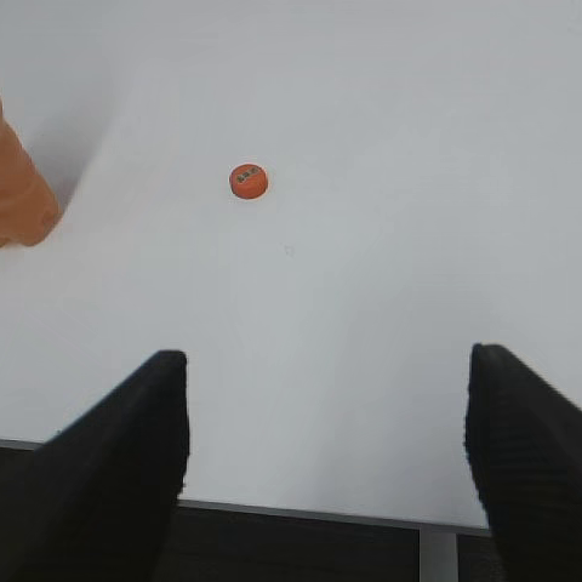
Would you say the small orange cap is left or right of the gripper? Left
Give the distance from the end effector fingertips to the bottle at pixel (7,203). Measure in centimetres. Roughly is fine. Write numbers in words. Thirty-seven centimetres
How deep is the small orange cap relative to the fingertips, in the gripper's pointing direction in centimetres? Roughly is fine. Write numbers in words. Thirty-five centimetres
